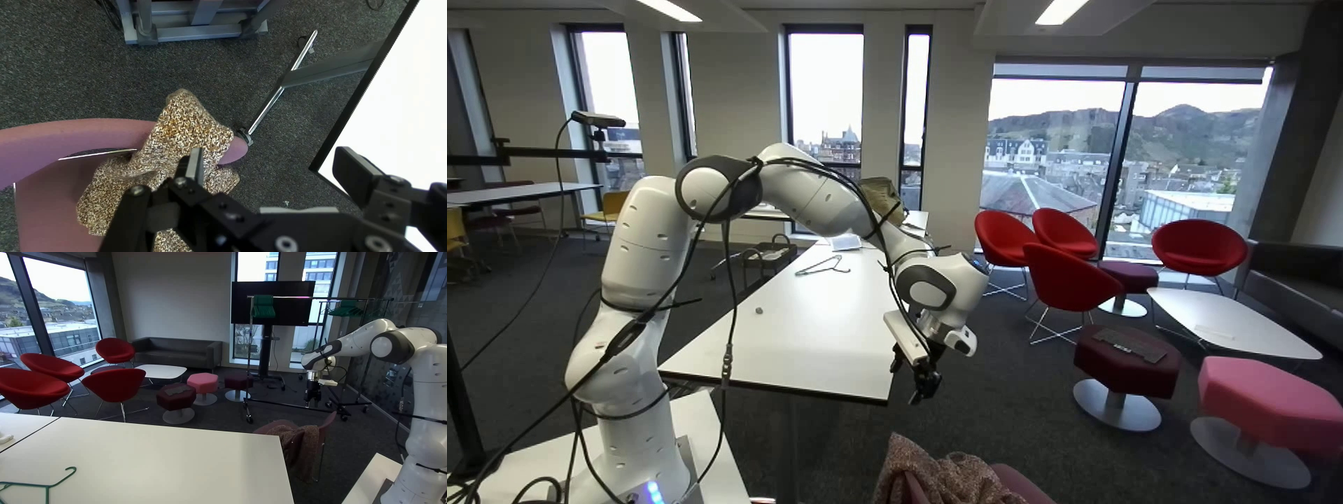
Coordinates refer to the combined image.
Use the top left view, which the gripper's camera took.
From where the picture was taken, the blanket located at x=183, y=129 is about 28.3 centimetres away.
From where the picture was taken, the spot at x=314, y=13 is about 121.1 centimetres away.
From where the picture was taken, the spot at x=269, y=71 is about 115.7 centimetres away.
From where the picture was taken, the spot at x=24, y=13 is about 89.2 centimetres away.
From where the picture was taken, the spot at x=63, y=150 is about 32.7 centimetres away.
From where the picture was taken, the spot at x=226, y=100 is about 110.4 centimetres away.
